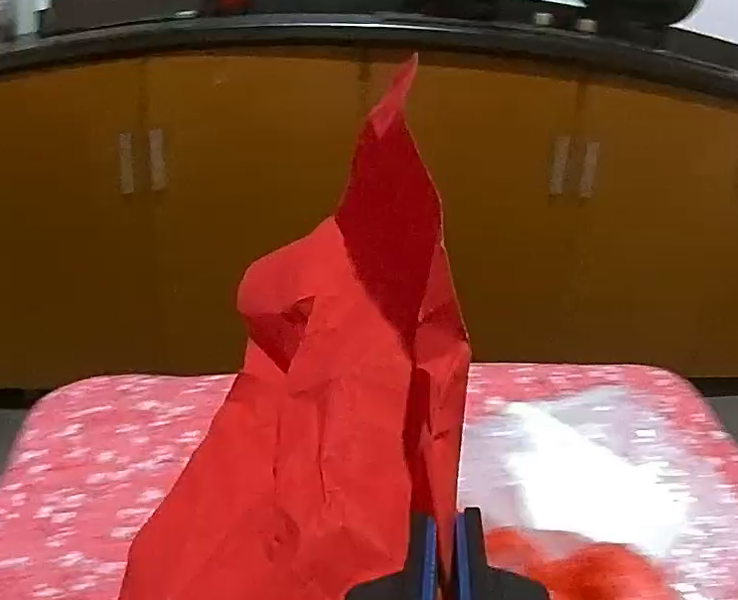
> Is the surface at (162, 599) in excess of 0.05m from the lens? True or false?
true
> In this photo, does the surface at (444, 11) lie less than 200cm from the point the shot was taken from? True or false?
true
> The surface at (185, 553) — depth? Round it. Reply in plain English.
From the lens, the surface at (185, 553) is about 13cm away.
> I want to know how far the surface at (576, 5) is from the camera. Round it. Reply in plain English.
From where the picture was taken, the surface at (576, 5) is about 139cm away.
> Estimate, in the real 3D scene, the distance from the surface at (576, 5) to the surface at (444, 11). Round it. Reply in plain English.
In the real scene, the surface at (576, 5) and the surface at (444, 11) are separated by 47cm, point to point.
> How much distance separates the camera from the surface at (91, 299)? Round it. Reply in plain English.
Measured from the camera, the surface at (91, 299) is 110cm away.
